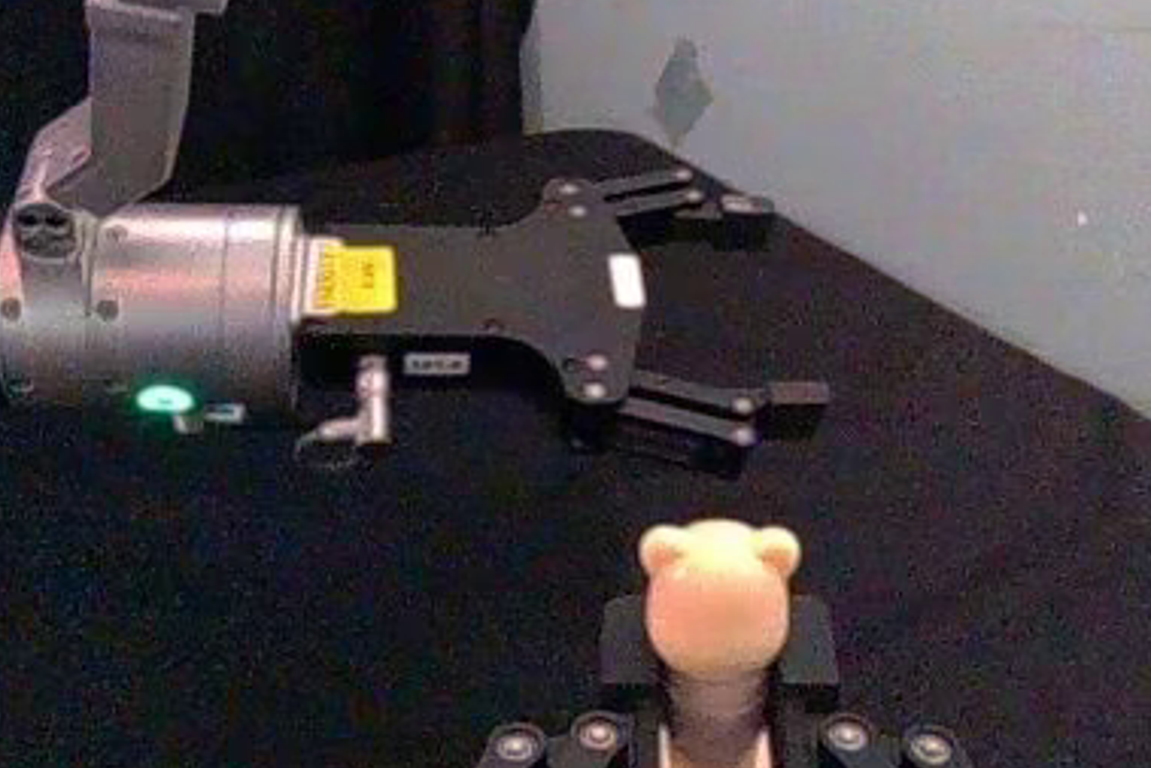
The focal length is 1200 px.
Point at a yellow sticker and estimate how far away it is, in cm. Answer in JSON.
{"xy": [350, 283], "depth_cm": 33.4}
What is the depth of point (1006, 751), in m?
0.36
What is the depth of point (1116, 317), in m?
0.54
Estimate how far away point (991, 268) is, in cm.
60.4
